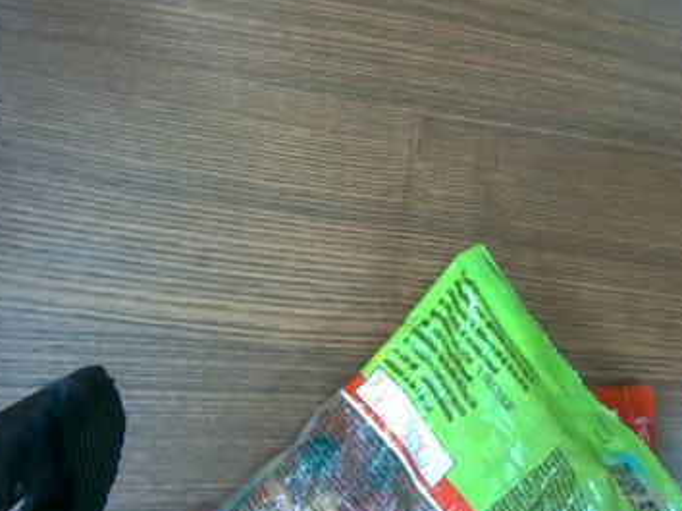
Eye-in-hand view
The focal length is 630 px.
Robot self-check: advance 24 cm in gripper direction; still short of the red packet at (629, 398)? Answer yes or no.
No

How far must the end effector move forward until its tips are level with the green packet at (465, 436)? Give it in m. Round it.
0.09 m

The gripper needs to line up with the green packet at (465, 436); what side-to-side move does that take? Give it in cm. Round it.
Right by 1 cm

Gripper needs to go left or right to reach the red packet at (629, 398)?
Right

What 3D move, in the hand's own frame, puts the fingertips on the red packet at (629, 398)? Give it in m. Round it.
Right by 0.08 m, down by 0.13 m, forward by 0.13 m

